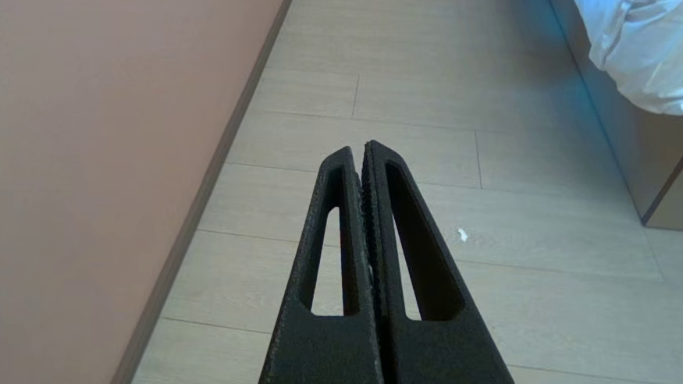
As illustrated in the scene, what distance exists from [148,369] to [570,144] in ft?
3.287

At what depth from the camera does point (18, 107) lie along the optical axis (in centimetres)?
45.2

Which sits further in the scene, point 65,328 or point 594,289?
point 594,289

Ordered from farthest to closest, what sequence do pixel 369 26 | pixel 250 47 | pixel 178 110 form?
pixel 369 26
pixel 250 47
pixel 178 110

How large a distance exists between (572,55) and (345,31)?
0.654 metres

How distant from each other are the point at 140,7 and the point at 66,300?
39.0 cm

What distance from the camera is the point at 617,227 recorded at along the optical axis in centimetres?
101.9

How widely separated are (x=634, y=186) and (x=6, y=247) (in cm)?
109.0

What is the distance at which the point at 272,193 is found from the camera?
3.448 ft

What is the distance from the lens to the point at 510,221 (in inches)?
40.12

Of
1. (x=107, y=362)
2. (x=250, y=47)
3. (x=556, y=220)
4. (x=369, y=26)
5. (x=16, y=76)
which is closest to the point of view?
(x=16, y=76)

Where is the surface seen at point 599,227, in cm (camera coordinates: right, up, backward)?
(50.4, -7.0, -101.7)

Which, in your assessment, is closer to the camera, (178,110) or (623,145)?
(178,110)

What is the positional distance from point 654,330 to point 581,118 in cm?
57.4

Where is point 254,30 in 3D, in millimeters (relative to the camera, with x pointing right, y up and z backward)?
(-219, 405, -1262)

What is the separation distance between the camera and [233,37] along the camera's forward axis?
1093 mm

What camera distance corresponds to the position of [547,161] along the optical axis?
1146 millimetres

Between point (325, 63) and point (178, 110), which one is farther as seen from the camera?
point (325, 63)

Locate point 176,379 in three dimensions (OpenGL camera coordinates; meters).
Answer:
(-0.253, -0.289, -0.767)

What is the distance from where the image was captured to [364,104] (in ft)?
4.169

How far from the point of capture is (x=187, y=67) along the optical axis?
33.90 inches

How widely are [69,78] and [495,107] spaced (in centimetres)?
101.5

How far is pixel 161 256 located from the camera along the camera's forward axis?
32.87 inches
